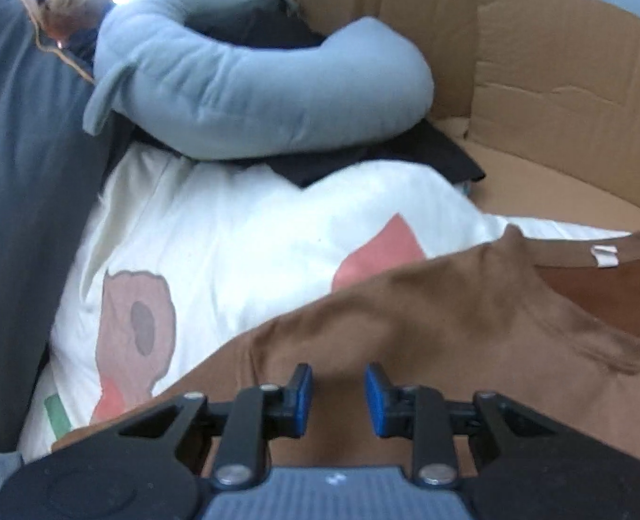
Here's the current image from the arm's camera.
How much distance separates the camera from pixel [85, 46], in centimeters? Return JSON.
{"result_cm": 23.7}
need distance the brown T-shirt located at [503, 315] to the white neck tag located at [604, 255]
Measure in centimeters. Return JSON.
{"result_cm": 11.9}
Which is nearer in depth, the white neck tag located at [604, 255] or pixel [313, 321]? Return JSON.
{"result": "pixel [313, 321]"}
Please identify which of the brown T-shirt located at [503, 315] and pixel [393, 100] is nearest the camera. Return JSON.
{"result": "brown T-shirt located at [503, 315]"}
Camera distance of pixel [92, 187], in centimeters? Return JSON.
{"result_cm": 21.7}
